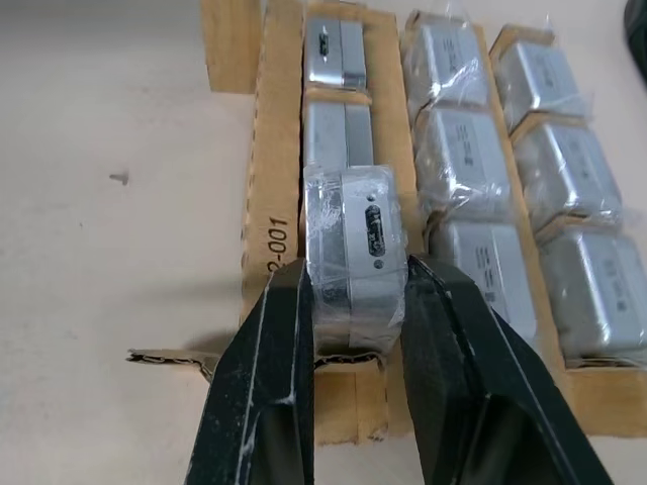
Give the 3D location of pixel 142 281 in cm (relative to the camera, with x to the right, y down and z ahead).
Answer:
(-6.2, 1.4, 14.0)

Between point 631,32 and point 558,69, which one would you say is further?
point 631,32

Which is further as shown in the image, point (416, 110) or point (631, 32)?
point (631, 32)

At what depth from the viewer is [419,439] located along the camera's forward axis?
0.077 m

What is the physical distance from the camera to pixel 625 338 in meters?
0.119

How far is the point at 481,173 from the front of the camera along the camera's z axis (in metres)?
0.139

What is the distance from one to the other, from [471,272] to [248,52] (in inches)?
5.06

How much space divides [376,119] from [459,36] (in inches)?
2.26

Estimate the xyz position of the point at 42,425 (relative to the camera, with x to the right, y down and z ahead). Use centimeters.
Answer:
(-8.1, 5.5, 11.7)

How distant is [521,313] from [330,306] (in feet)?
0.209

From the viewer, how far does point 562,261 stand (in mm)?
133

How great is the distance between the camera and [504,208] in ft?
0.436

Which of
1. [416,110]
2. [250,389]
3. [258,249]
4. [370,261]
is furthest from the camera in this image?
[416,110]

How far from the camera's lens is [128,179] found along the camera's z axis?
0.159 meters

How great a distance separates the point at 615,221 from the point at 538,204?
2.5 centimetres

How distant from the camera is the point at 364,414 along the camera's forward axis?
0.339 ft

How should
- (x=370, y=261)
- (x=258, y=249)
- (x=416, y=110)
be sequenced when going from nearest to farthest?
(x=370, y=261), (x=258, y=249), (x=416, y=110)

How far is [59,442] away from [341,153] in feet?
0.405

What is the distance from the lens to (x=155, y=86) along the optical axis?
0.184 metres

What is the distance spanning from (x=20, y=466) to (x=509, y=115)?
0.211 m

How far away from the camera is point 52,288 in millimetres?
135

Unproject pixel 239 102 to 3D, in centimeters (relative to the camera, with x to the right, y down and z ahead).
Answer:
(-3.7, -6.5, 18.8)

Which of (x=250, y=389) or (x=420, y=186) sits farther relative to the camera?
(x=420, y=186)
